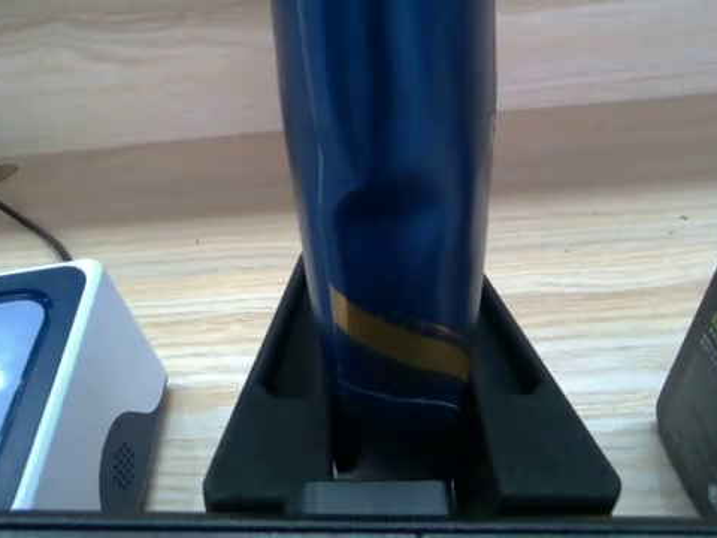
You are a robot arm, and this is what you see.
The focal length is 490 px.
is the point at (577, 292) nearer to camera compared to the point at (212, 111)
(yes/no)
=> yes
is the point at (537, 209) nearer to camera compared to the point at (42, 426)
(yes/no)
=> no
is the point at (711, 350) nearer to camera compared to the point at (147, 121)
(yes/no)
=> yes
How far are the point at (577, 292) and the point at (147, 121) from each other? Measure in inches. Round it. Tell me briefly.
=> Looks like 15 in.
